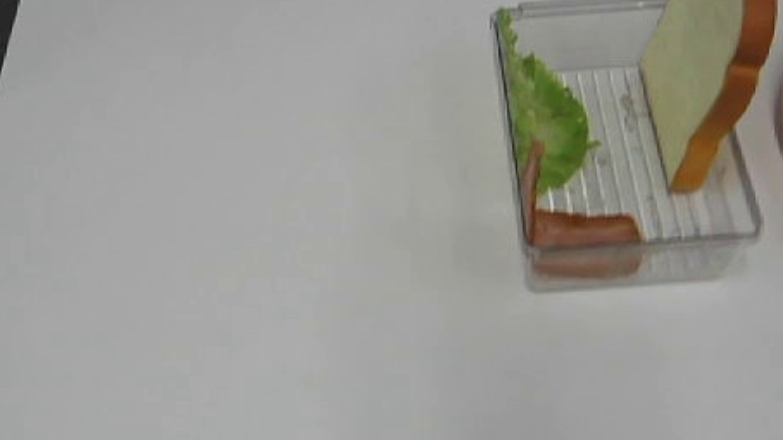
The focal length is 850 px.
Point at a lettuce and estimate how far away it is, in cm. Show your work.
Location: (547, 114)
Opposite edges: (505, 10), (567, 180)
Size in the image = sqrt((567 - 505)^2 + (180 - 10)^2) = 181 px
Actual size: about 11.5 cm
Depth = focal length * actual size / size in the image = 850 * 11.5 / 181 = 54.0 cm
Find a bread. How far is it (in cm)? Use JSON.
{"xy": [707, 49], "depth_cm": 48.0}
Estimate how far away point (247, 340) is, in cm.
49.2
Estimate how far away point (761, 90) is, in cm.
57.8
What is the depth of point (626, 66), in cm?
59.0
